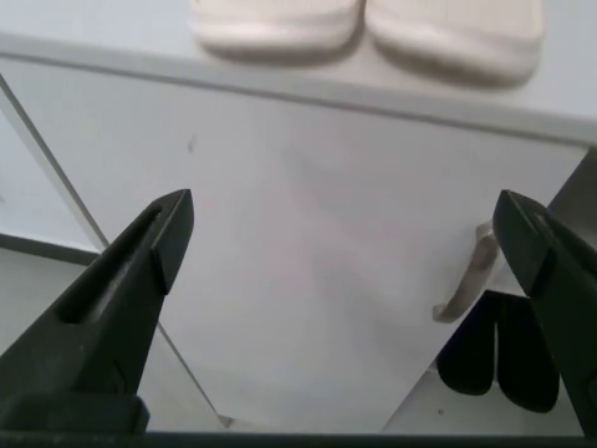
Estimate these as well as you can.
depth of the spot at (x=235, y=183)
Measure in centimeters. 23.0 cm, roughly.
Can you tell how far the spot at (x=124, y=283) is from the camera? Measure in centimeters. Maybe 8.7 cm.
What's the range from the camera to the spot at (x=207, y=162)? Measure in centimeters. The depth is 22.1 cm.
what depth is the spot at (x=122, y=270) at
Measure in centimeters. I'd estimate 9.2 cm.
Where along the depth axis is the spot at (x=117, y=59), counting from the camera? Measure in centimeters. The camera is 17.7 cm from the spot at (x=117, y=59).
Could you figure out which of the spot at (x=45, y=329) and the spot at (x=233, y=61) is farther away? The spot at (x=233, y=61).
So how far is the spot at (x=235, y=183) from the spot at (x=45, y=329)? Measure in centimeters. I'd say 16.1 cm.
